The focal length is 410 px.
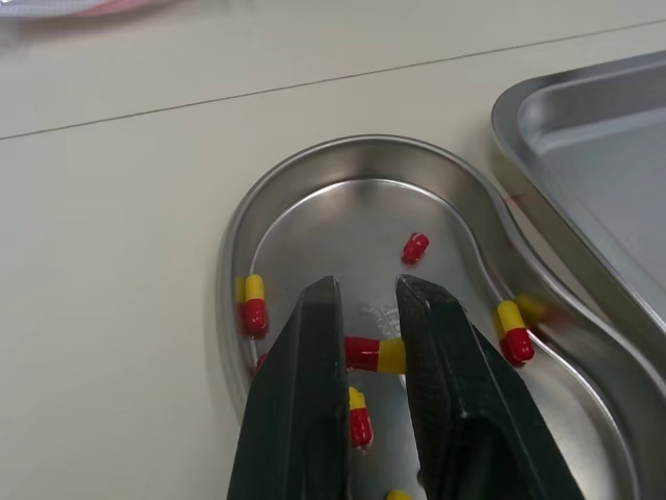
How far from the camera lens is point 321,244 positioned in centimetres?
17.1

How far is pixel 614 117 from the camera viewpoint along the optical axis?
0.753 ft

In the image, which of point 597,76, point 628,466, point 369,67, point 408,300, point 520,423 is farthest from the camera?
point 369,67

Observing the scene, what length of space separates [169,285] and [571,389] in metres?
0.147

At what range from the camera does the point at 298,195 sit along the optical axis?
0.183 m

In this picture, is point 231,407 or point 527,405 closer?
point 527,405

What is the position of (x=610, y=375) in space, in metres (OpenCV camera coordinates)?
(0.087, 0.040, 0.129)

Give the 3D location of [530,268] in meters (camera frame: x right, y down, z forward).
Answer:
(0.070, 0.007, 0.147)

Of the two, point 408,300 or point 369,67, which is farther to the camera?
point 369,67

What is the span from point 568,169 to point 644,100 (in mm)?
77

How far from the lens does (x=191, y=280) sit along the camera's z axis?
0.160m

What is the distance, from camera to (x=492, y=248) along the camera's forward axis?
16.2cm

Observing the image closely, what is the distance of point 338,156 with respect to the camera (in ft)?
0.614

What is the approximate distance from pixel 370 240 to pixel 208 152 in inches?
3.81

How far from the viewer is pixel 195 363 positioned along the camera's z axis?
139mm

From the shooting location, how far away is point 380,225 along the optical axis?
0.176 m

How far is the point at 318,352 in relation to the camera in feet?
0.222

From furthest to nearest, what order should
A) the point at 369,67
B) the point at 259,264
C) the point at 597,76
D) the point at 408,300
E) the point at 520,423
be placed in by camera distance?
the point at 369,67 → the point at 597,76 → the point at 259,264 → the point at 408,300 → the point at 520,423

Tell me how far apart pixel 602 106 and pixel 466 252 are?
0.136 meters

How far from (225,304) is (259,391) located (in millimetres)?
79

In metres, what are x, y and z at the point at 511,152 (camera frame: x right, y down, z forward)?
(0.075, -0.041, 0.176)

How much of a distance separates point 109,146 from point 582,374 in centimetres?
23.4

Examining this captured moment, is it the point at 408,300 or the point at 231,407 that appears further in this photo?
the point at 231,407
